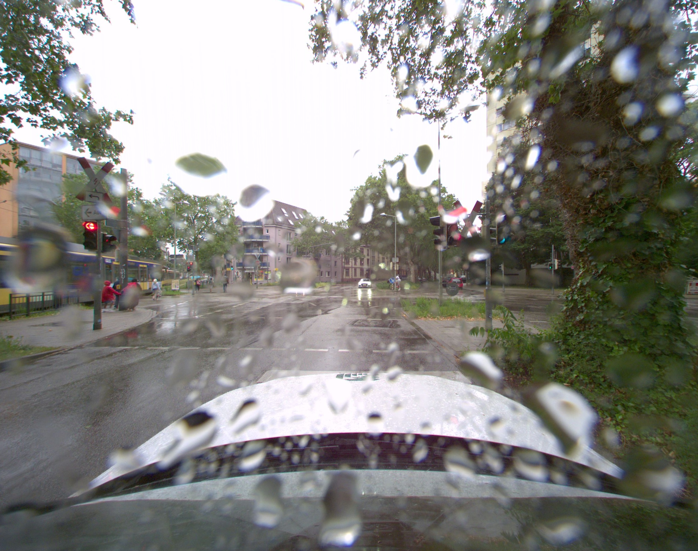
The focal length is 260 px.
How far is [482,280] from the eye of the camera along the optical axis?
44.2 m

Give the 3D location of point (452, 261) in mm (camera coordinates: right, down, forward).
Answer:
(2719, -346, 7221)

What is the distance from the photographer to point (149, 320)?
31.6 feet

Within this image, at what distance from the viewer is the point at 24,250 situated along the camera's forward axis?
1109 centimetres

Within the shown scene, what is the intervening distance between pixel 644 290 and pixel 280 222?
53.3 m

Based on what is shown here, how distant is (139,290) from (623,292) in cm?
3506

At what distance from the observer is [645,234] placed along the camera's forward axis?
23261 mm

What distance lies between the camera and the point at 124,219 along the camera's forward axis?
26.5 feet

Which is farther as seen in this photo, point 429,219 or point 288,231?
point 288,231

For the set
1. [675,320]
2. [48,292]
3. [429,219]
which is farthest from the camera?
[48,292]

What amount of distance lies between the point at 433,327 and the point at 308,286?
29.3 m

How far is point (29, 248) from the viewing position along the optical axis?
11.4m

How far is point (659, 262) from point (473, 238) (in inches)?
1326

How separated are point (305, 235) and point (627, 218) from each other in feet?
156

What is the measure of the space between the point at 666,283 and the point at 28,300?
40.8 meters

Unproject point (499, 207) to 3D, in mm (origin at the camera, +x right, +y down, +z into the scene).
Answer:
(3743, -1694, 6727)

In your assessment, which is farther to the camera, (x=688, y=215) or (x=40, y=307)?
(x=688, y=215)

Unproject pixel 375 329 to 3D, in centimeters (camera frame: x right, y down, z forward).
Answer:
(228, 578, 2725)

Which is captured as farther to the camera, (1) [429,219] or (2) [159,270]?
(2) [159,270]

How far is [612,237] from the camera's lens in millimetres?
23717

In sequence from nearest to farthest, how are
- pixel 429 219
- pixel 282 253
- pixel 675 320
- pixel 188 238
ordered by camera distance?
pixel 429 219
pixel 675 320
pixel 188 238
pixel 282 253

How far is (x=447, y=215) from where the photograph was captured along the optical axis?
714cm

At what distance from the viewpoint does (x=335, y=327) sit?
7.64m
